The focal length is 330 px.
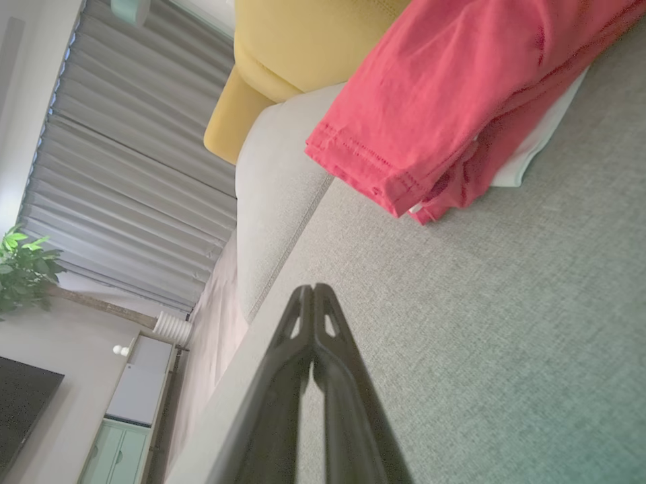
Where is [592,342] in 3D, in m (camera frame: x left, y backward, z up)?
(-0.095, -0.115, -0.035)

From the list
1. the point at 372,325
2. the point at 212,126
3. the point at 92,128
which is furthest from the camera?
the point at 92,128

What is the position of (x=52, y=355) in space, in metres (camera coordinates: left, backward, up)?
(2.176, -2.461, -0.911)

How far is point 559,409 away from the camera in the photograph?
11.4cm

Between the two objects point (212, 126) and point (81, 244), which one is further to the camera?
point (81, 244)

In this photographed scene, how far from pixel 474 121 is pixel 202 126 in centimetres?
362.3

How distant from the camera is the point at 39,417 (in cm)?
198.1

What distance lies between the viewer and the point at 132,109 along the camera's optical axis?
10.415 feet

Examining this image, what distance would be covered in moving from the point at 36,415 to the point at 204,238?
2187mm

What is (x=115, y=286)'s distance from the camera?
3.65 m

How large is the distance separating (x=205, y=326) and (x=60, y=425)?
1195 millimetres

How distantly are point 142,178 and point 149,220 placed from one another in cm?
45.2

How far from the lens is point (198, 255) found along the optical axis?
3.77m

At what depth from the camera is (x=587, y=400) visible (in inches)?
4.28

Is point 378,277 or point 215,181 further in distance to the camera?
point 215,181

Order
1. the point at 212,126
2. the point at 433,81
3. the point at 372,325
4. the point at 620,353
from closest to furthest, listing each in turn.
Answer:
1. the point at 620,353
2. the point at 433,81
3. the point at 372,325
4. the point at 212,126

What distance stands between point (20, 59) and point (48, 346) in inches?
96.48

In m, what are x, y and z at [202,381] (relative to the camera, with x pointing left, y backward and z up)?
(0.797, -2.098, -0.927)

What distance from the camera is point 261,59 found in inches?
53.91

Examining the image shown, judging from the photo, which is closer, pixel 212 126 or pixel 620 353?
pixel 620 353

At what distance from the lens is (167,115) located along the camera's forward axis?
3.26m

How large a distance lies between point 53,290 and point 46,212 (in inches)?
35.01

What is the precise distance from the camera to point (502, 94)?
14.7cm
